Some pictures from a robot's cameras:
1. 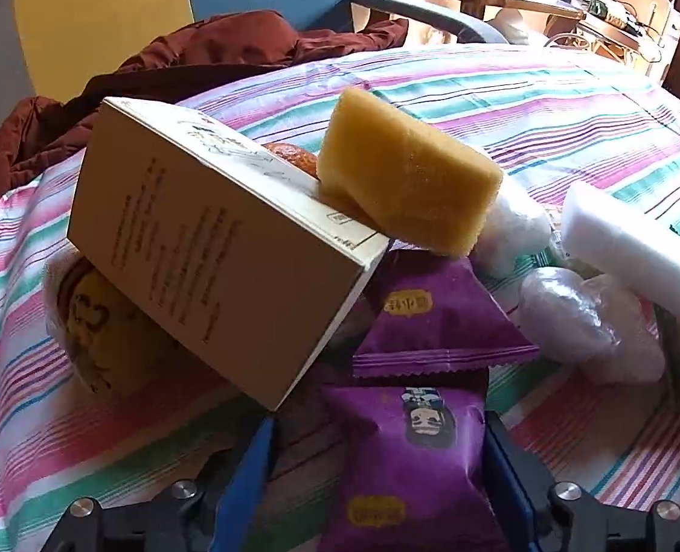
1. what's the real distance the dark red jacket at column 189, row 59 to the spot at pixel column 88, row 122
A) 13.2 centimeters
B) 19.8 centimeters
A
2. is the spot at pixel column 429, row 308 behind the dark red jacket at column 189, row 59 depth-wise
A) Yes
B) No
B
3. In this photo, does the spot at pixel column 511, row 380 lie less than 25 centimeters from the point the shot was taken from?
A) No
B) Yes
B
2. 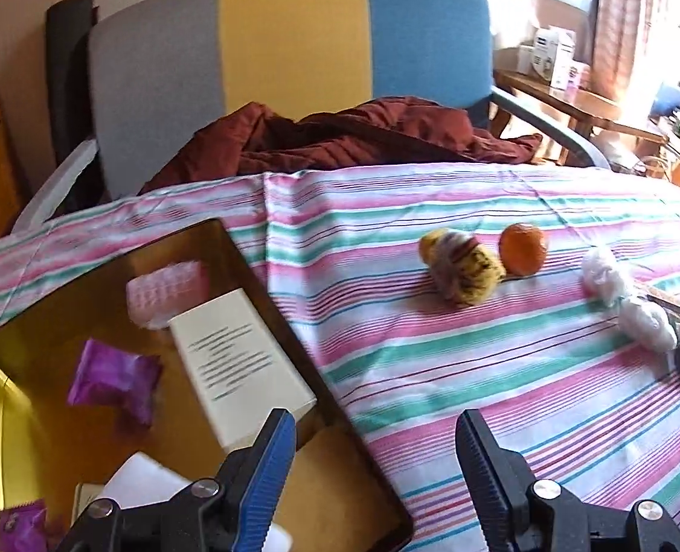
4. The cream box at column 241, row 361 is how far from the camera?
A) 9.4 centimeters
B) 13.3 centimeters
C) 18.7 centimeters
C
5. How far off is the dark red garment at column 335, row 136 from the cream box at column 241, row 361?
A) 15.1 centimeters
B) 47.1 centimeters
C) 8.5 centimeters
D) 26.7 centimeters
B
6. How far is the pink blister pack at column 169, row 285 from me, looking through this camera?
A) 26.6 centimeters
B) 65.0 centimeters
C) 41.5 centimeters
A
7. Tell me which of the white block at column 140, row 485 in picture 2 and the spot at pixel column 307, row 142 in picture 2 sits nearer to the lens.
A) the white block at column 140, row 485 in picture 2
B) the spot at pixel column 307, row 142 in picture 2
A
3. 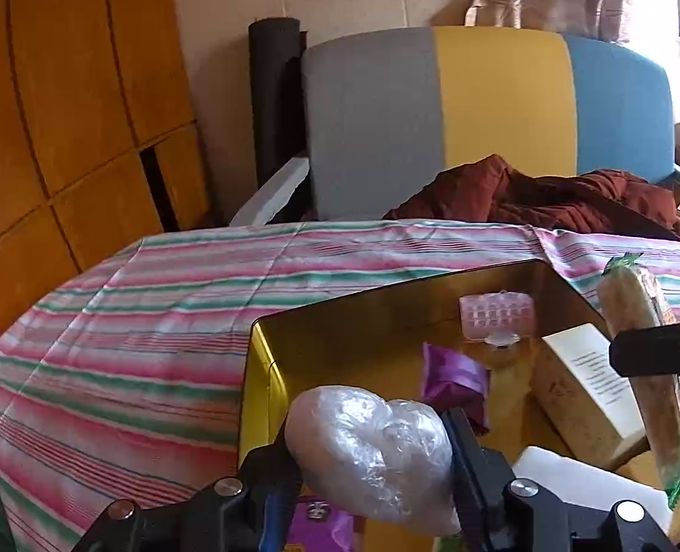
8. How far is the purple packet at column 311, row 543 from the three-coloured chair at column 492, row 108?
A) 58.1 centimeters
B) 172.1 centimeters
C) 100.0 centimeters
C
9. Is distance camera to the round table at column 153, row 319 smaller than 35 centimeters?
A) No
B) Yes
A
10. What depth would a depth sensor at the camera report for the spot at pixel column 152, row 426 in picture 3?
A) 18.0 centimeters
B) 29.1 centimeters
B
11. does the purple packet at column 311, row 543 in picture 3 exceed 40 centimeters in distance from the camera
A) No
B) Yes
A
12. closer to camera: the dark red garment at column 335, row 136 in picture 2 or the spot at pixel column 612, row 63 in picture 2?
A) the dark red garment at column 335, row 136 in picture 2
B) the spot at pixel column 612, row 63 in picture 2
A
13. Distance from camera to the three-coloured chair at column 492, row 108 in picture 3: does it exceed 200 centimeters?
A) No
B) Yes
A
